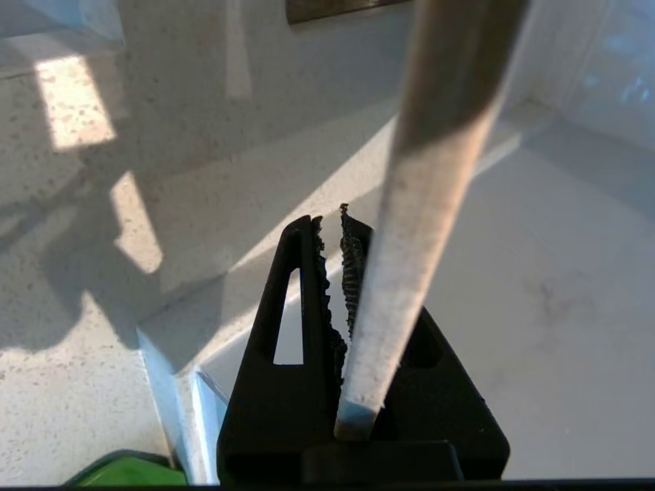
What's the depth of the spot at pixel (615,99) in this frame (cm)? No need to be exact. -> Approximately 59 cm.
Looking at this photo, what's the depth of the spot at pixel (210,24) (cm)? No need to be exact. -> Approximately 21 cm.
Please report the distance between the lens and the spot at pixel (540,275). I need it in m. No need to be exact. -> Approximately 0.36 m.
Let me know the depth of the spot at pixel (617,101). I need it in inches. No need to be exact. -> Approximately 23 in.
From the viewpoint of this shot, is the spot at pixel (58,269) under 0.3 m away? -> Yep.
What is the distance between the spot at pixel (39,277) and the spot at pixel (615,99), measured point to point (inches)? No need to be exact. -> Approximately 26 in.
